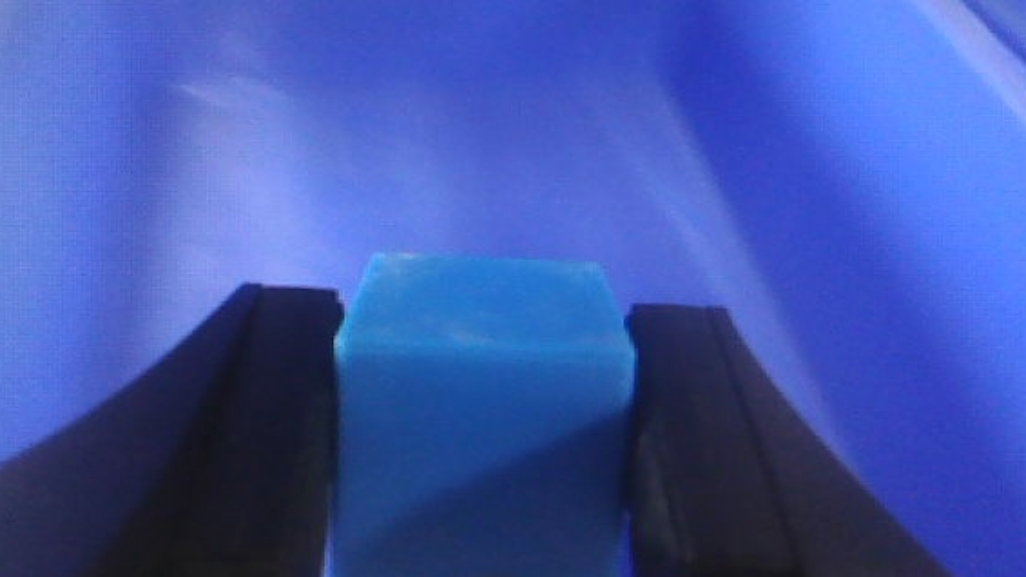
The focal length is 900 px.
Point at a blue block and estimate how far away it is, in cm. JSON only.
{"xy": [488, 371], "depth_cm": 9.9}
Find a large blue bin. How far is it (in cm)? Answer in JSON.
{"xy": [298, 35], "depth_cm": 48.4}
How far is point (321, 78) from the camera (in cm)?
50.5
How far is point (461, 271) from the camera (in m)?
0.12
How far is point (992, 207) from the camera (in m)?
0.29
